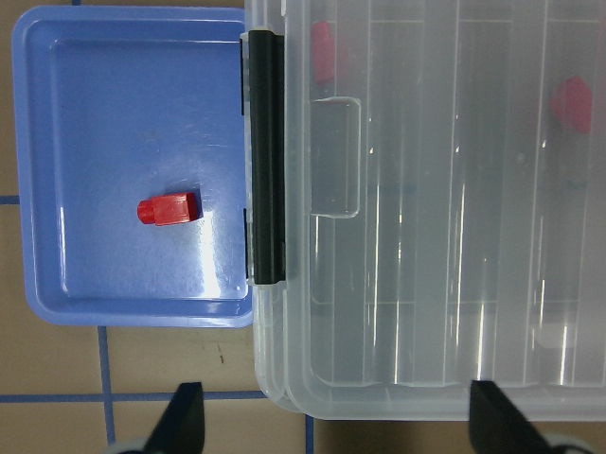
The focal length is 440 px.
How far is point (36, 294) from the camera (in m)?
0.48
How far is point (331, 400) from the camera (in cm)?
33.0
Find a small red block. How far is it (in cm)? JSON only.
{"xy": [173, 208], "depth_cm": 45.9}
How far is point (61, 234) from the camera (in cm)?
49.2
